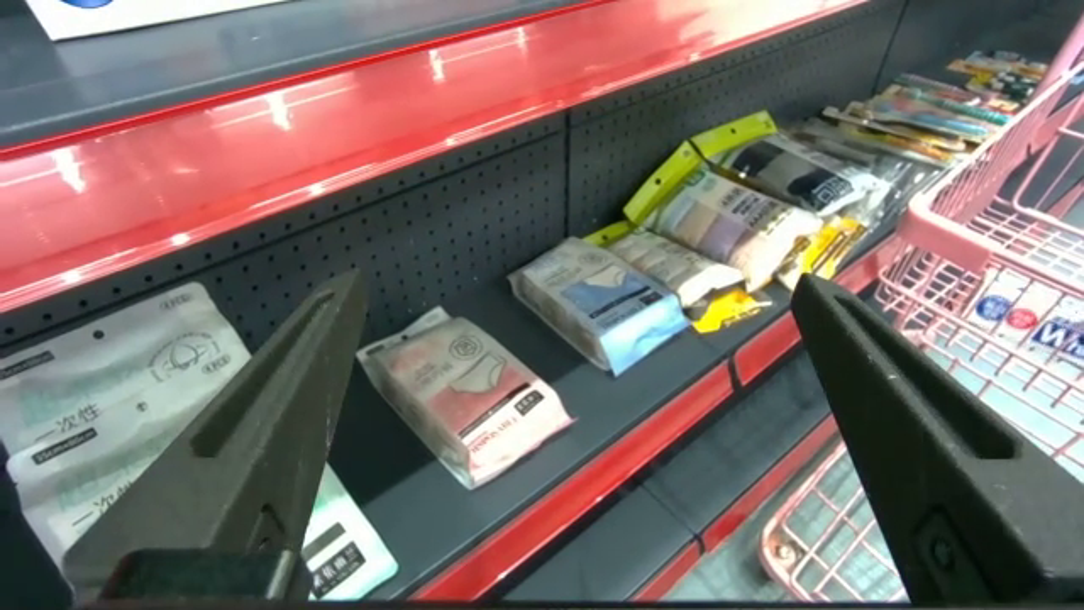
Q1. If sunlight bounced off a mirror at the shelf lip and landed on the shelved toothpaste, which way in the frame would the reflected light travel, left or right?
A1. right

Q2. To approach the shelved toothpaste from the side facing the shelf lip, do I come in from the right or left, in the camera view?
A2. left

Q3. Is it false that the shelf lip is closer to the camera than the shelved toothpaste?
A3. no

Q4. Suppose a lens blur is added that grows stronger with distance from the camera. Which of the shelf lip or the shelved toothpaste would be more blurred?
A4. the shelved toothpaste

